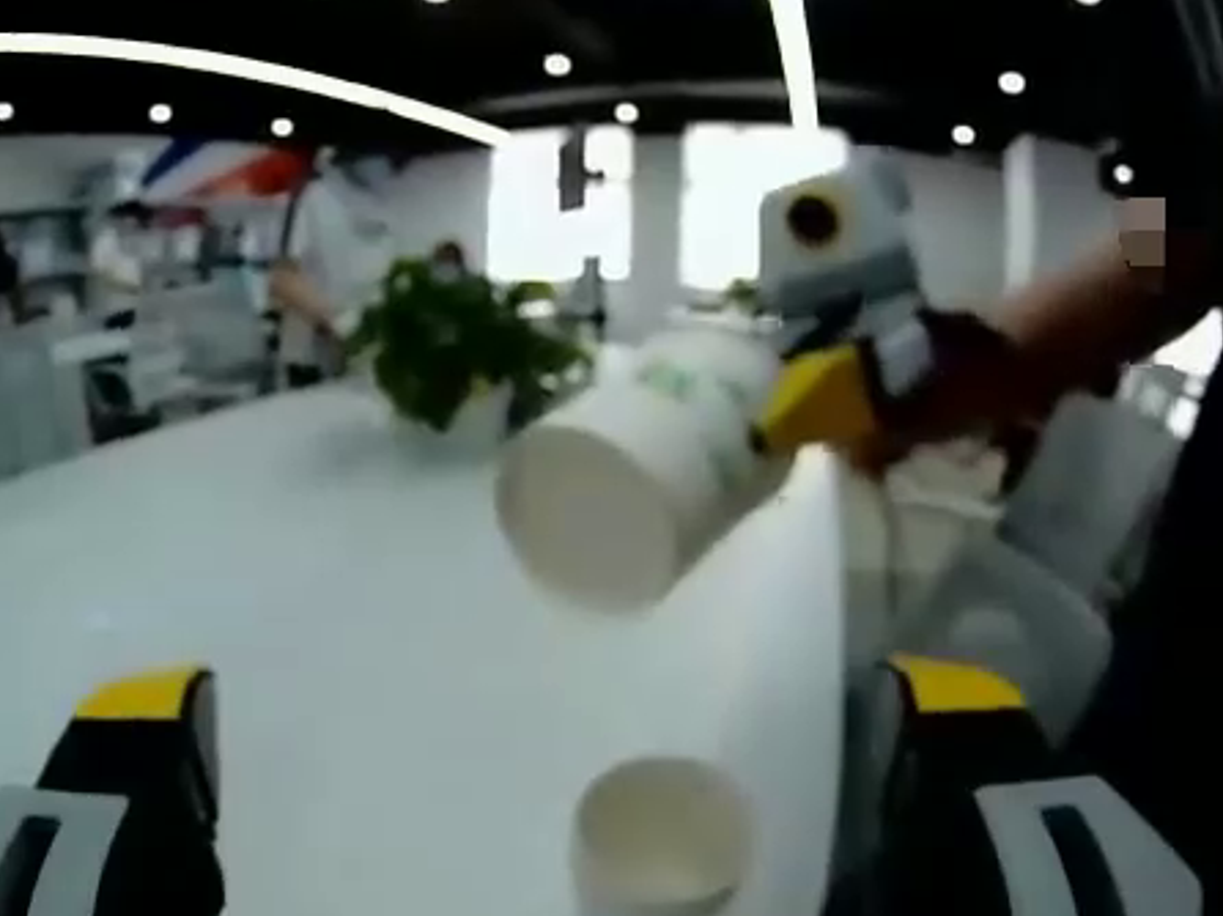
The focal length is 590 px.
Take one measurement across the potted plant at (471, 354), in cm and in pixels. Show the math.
Real span ≈ 34.1 cm
Edge pixels: (354, 330), (569, 374)
Apparent span = √((569 − 354)² + (374 − 330)²) = 219 px
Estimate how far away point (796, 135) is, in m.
4.393
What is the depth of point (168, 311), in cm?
227.3
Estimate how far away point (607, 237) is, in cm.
528.1
